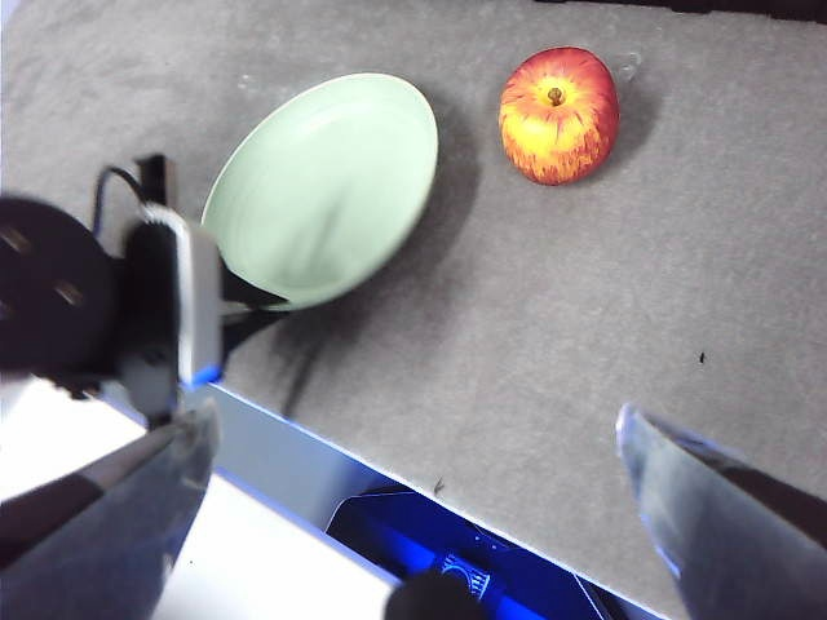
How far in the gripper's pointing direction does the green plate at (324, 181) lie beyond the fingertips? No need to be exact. 34 centimeters
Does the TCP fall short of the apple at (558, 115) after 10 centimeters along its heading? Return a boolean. true
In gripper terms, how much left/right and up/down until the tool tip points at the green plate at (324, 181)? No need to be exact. left by 8 centimeters / up by 0 centimeters
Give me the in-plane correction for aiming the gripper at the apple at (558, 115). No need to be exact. right by 7 centimeters / up by 6 centimeters
